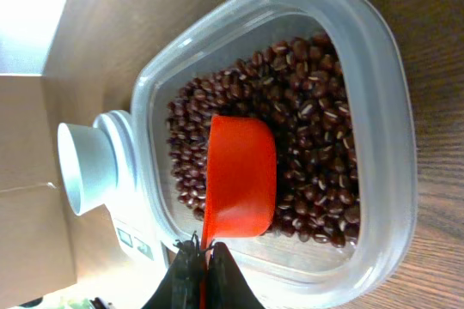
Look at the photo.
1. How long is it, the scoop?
51 millimetres
